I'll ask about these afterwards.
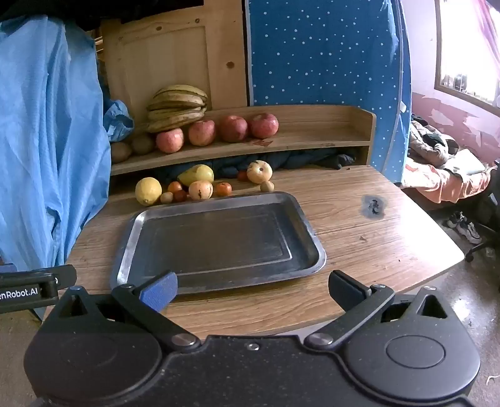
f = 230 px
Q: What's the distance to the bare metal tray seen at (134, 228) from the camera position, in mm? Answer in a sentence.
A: The scene depth at the bare metal tray seen at (134, 228) is 374 mm.
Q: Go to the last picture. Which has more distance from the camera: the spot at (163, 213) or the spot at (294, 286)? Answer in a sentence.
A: In terms of distance to the camera, between the spot at (294, 286) and the spot at (163, 213) the larger belongs to the spot at (163, 213).
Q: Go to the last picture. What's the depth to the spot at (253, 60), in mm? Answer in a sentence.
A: The distance from the camera to the spot at (253, 60) comes out to 470 mm.
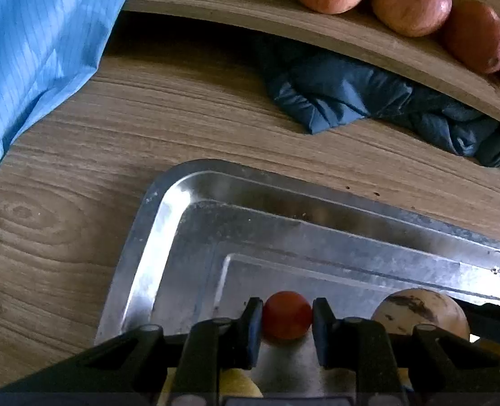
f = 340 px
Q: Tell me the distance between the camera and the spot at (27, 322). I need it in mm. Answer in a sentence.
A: The estimated depth of the spot at (27, 322) from the camera is 147 mm.
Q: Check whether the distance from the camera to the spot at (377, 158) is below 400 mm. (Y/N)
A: Y
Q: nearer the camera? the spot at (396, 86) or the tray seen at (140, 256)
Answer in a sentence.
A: Measured from the camera, the closer of the spot at (396, 86) and the tray seen at (140, 256) is the tray seen at (140, 256).
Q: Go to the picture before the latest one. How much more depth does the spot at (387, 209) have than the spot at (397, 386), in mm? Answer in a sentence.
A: Compared with the spot at (397, 386), the spot at (387, 209) is farther from the lens by 368 mm.
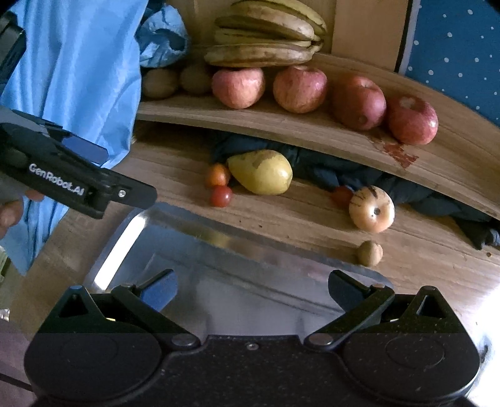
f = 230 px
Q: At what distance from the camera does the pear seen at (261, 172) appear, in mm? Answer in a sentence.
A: Measured from the camera, the pear seen at (261, 172) is 240 mm away.
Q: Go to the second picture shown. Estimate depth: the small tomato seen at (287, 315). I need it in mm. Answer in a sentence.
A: From where the picture was taken, the small tomato seen at (287, 315) is about 148 mm away.
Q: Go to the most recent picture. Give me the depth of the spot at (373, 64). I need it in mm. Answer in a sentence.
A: The spot at (373, 64) lies at roughly 225 mm from the camera.
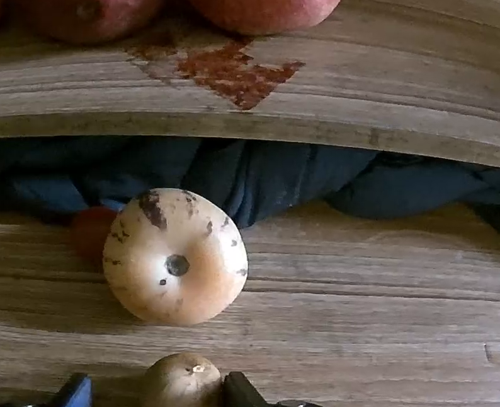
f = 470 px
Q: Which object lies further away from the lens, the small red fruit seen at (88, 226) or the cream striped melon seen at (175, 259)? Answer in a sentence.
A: Ranking the small red fruit seen at (88, 226) and the cream striped melon seen at (175, 259) by depth, the farther comes out as the small red fruit.
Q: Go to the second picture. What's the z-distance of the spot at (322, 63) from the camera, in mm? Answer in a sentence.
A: Relative to the camera, the spot at (322, 63) sits at a depth of 231 mm.
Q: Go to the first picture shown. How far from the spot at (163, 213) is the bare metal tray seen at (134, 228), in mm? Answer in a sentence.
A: A straight line from the bare metal tray seen at (134, 228) to the spot at (163, 213) would be 65 mm long.
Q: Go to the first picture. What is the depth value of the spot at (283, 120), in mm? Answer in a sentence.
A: Seen from the camera, the spot at (283, 120) lies at a depth of 558 mm.
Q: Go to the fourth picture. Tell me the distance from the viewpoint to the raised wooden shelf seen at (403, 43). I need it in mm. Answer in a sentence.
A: Seen from the camera, the raised wooden shelf seen at (403, 43) lies at a depth of 206 mm.
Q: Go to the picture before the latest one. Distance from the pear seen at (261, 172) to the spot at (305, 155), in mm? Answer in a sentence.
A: Between the spot at (305, 155) and the pear seen at (261, 172), the distance is 58 mm.
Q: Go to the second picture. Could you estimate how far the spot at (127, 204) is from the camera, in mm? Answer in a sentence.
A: From the lens, the spot at (127, 204) is about 195 mm away.
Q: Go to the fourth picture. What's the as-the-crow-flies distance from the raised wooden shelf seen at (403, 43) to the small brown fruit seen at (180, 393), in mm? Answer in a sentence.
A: The direct distance between the raised wooden shelf seen at (403, 43) and the small brown fruit seen at (180, 393) works out to 178 mm.
